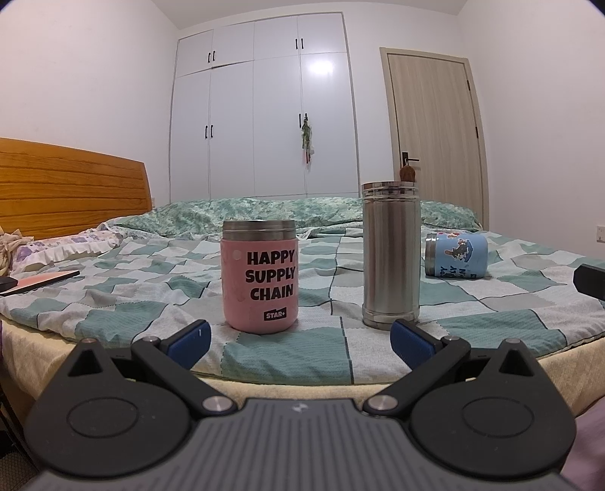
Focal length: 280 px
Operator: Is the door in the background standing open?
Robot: No, the door in the background is closed.
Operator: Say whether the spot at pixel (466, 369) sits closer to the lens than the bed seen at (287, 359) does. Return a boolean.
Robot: True
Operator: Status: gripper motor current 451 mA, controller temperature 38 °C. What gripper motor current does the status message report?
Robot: The reported gripper motor current is 451 mA.
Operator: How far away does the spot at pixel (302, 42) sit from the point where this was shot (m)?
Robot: 2.11
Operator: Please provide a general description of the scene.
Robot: The photo shows a bedroom in which a pink container with lettering, a tall metal flask and a blue printed container lying on its side rest on a bed with a green, grey and white checked cover. A wooden headboard is at the left, and a white wardrobe and a wooden door are in the background. The two jaws of a dark gripper extend into view from the bottom edge.
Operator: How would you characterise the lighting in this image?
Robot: Fairly even indoor lighting.
